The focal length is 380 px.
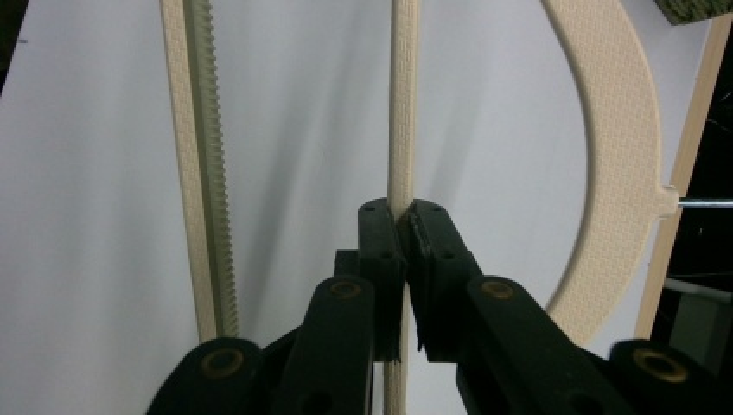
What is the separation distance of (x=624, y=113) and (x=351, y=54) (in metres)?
0.147

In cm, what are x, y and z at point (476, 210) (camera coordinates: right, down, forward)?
(7.2, 0.1, 24.2)

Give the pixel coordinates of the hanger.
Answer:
(616,163)

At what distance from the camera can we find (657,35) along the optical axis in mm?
329

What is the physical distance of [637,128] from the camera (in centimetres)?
7.5

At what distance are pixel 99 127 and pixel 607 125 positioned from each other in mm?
170

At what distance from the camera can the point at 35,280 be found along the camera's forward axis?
14.1 cm

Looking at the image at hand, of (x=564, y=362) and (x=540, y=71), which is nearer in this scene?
(x=564, y=362)

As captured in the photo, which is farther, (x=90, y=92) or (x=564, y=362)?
(x=90, y=92)

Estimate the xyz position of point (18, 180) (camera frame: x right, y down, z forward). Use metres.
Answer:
(-0.127, -0.010, 0.137)

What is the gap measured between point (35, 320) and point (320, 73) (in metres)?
0.158

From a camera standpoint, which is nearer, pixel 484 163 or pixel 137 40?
pixel 137 40

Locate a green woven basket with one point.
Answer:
(697,7)

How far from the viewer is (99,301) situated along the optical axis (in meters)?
0.151

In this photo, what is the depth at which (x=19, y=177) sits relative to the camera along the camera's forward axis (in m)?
0.137

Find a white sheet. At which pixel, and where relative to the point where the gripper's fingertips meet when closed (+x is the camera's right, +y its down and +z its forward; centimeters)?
(95, 199), offset (-11.6, -1.2, 3.6)

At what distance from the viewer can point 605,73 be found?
0.073 metres

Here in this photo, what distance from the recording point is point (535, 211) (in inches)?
10.60

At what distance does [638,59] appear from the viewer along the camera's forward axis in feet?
0.236

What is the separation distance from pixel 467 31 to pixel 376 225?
18.6cm
